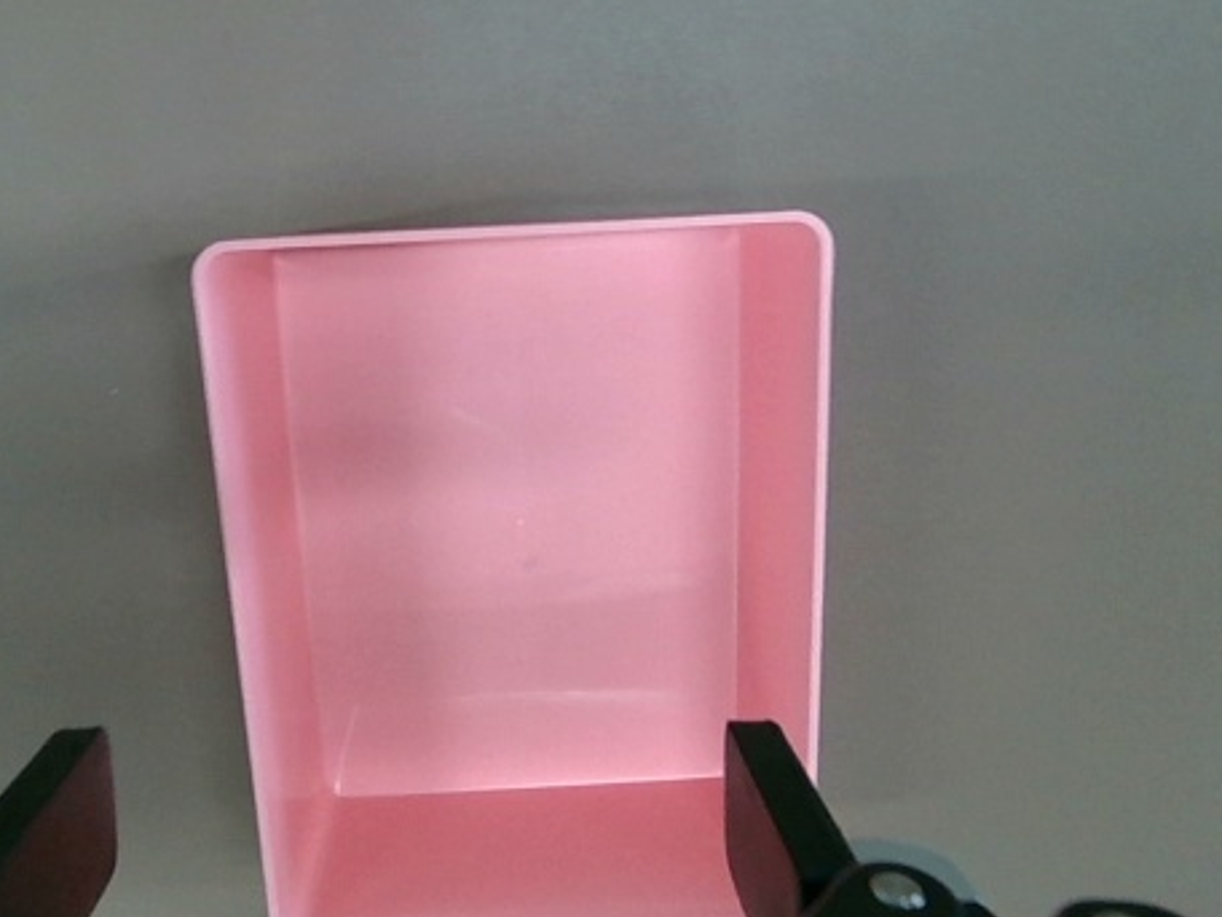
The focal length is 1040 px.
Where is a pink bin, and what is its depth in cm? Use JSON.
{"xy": [521, 454], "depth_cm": 51.0}
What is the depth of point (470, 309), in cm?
49.1
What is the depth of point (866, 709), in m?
0.545
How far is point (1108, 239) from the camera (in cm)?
48.6
